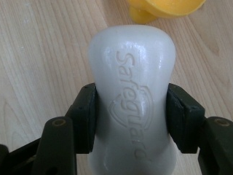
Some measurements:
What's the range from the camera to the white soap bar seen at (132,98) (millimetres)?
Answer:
Approx. 70 millimetres.
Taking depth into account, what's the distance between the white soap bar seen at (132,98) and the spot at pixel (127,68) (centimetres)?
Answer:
Approx. 1.3 centimetres.
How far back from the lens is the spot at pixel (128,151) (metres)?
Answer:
Approx. 0.070 metres.
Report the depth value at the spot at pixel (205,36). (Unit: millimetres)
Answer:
Approx. 163 millimetres.
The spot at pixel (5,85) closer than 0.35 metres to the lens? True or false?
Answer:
True.
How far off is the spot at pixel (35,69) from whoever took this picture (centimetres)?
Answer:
Approx. 15.9 centimetres.
